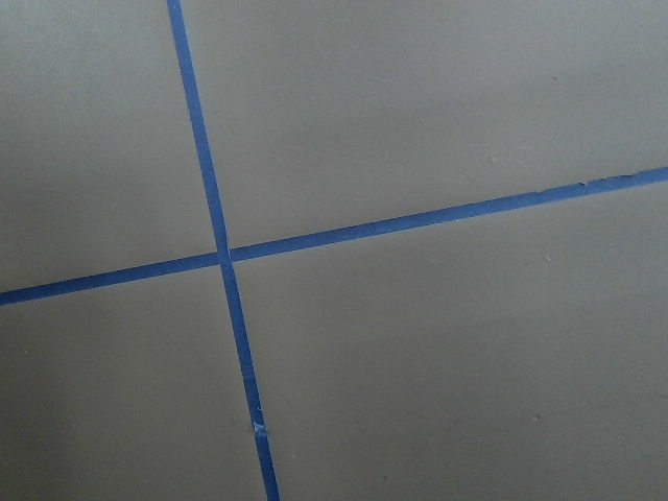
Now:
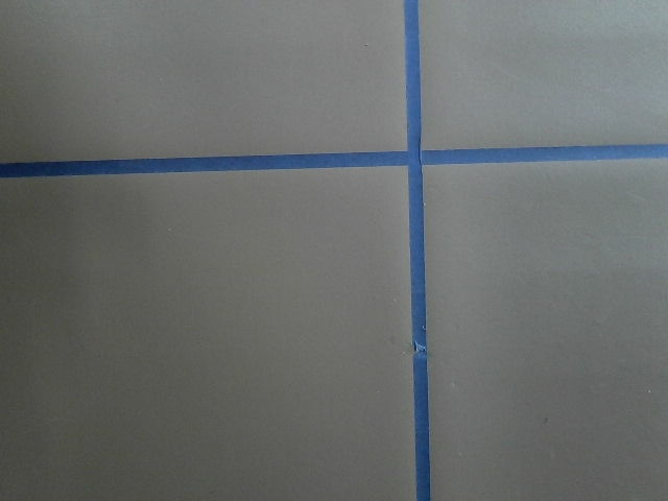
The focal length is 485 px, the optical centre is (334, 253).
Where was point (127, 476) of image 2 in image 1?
out of view
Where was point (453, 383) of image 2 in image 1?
[294, 455]
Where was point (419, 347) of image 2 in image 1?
[257, 426]
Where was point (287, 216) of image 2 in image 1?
[122, 326]
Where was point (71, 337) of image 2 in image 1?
out of view
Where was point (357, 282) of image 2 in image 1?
[193, 376]
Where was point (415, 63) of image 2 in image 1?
[210, 170]
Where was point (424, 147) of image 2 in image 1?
[231, 246]
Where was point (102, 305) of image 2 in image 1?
out of view
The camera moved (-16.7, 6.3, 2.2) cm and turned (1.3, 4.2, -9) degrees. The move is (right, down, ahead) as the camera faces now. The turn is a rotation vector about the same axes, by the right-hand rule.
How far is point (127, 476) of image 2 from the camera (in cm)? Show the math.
Same point in image 1: out of view, so can't triangulate
Depth ≈ 34.7 cm
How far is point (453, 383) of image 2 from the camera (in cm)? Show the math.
Same point in image 1: (294, 455)
Lens distortion: small
Corrected for the turn = (294, 455) rotated by (-1.3, -4.2, 9) degrees = (225, 459)
Disparity in x = 225 - 453 = -228 px
Pixels from centre = 225 - 334 = -109 px
Depth = (focal length × move right - pixels from centre × move ahead) / disparity = (485 × (-16.7) - (-109) × 2.2) / (-228) = (-8099.5 - (-239.8)) / (-228) = -7859.7 / (-228) = 34.5 cm
